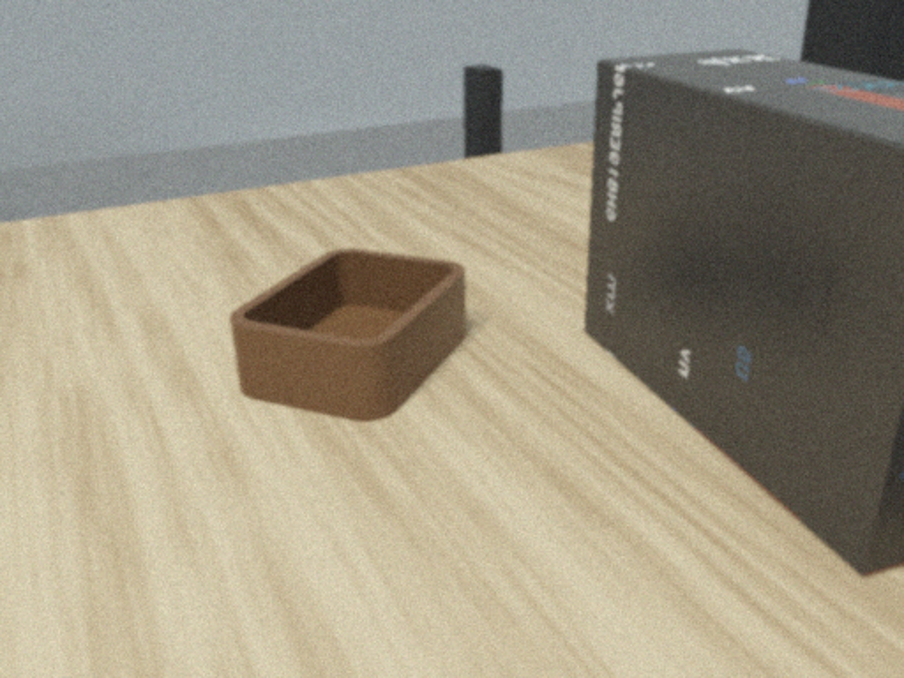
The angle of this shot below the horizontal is 26°.
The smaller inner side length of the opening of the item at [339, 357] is 4.5 cm.
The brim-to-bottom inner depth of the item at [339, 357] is 2.0 cm.
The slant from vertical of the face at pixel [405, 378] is 0°.
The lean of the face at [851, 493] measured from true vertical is 0°.
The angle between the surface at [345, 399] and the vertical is 0°.
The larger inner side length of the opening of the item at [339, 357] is 6.3 cm.
